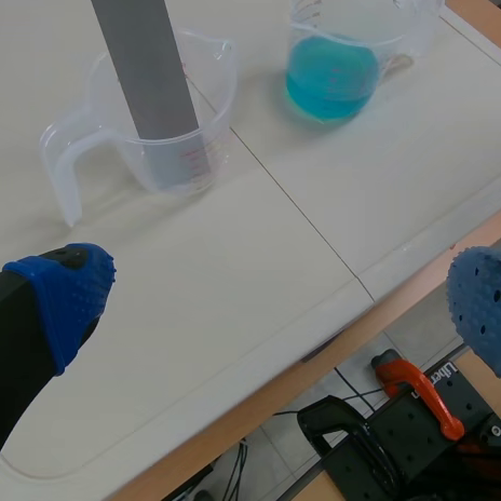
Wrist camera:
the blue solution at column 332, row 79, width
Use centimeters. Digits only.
7.1
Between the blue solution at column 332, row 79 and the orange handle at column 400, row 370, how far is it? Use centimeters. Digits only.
33.2
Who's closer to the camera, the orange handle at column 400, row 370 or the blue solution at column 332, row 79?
blue solution
